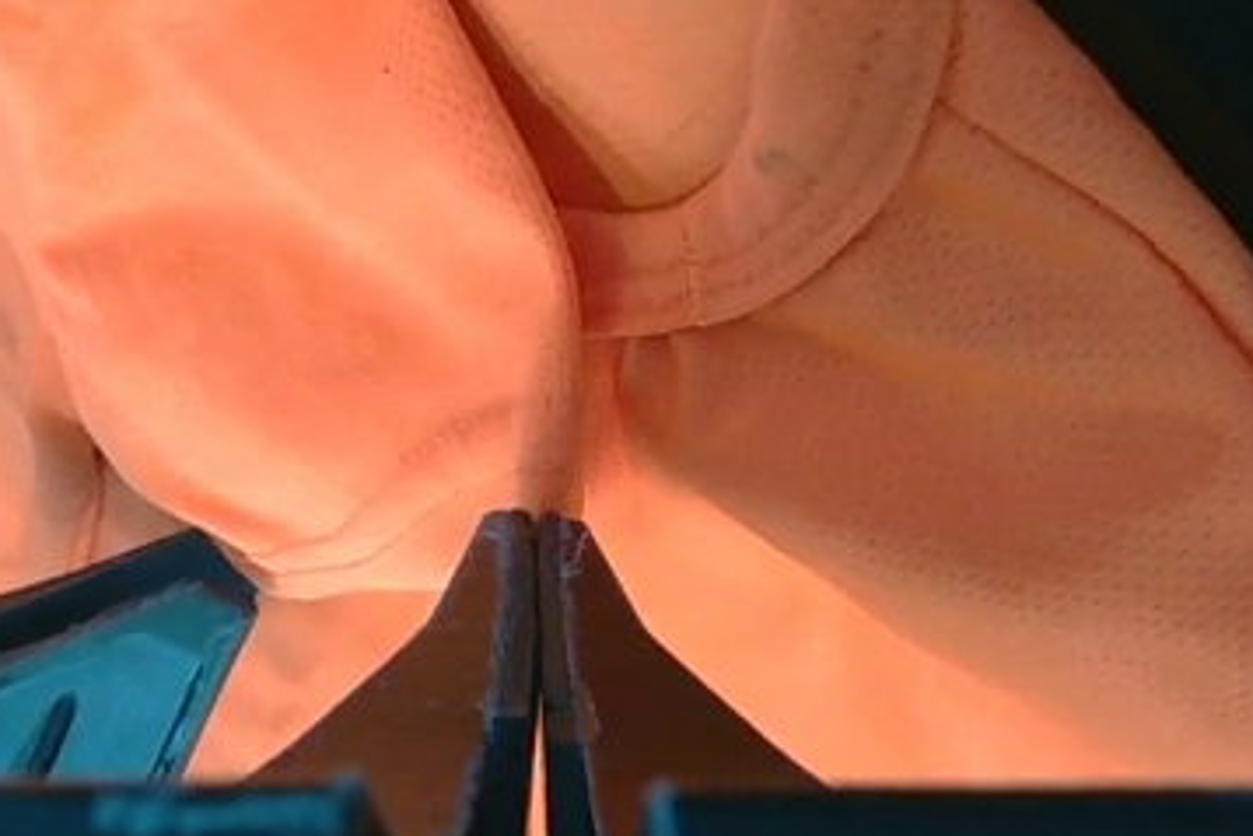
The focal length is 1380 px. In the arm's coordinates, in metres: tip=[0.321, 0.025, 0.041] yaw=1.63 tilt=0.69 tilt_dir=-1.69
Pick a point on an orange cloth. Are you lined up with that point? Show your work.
Orange cloth: at (323, 141)
Going straight down, the gripper lands at: (663, 425)
Offset right in the picture ~ -0.052 m
Offset up in the picture ~ 0.019 m
Picture right, in the arm's axes = (cos(yaw), sin(yaw)) = (cos(1.63), sin(1.63)) = (-0.059, 0.998)
Picture up, in the arm's axes = (-sin(yaw), cos(yaw)) = (-0.998, -0.059)
Move = offset right * picture right + offset up * picture up = -0.052 * (-0.059, 0.998) + 0.019 * (-0.998, -0.059) = (-0.016, -0.053) m
New position = tip + move = (0.321, 0.025) + (-0.016, -0.053) = (0.305, -0.028) m
Distance to move = sqrt((-0.016)**2 + (-0.053)**2) = 0.055 m
Lined up (within 0.02 m)? 0.055 >= 0.02, so no
